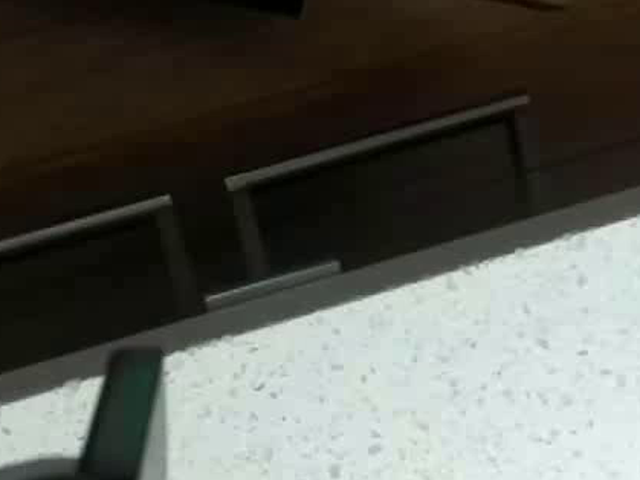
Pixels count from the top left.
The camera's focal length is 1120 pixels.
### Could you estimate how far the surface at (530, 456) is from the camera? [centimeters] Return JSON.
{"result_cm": 35.2}

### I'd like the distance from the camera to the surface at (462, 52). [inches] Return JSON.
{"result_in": 51.7}

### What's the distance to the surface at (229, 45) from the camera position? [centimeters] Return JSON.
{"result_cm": 125.3}

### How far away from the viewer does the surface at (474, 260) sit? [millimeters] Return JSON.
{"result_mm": 340}

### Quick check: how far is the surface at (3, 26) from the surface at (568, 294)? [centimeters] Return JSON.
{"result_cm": 97.9}

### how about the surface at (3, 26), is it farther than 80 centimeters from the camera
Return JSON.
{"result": true}

